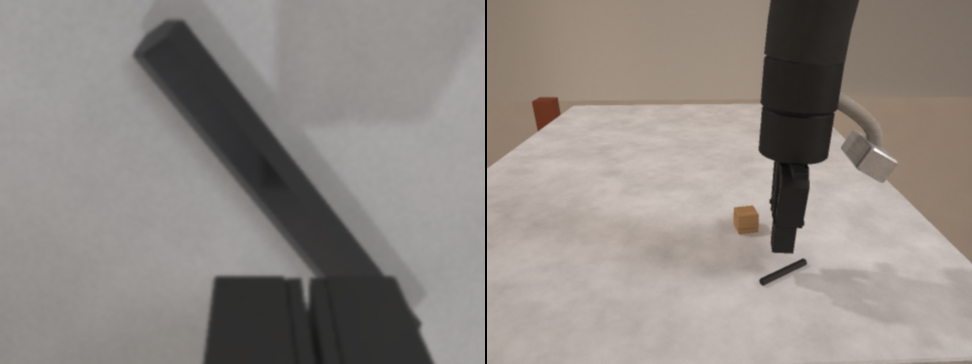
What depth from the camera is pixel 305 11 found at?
0.117 meters

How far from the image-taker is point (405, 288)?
14.0cm

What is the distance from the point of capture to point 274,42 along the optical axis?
11.9cm

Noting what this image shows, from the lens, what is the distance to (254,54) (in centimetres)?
12.0

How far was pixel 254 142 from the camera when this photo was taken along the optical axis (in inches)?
4.66

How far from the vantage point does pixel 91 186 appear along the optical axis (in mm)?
128

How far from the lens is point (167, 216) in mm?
131

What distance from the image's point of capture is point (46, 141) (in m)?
0.124

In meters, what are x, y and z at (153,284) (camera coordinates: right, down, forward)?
(-0.013, 0.015, 0.137)

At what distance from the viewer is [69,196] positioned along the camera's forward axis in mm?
129

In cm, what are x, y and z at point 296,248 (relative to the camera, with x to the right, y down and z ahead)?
(0.7, 0.9, 12.9)
